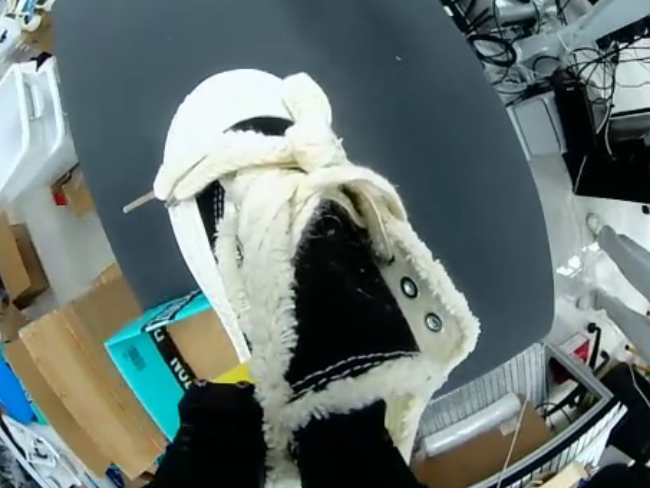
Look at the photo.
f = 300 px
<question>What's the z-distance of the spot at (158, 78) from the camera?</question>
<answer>380 mm</answer>
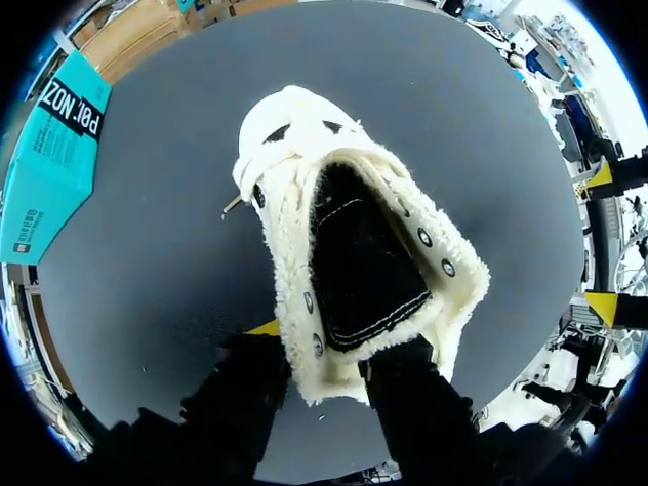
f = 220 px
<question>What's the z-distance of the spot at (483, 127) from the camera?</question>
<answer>190 mm</answer>
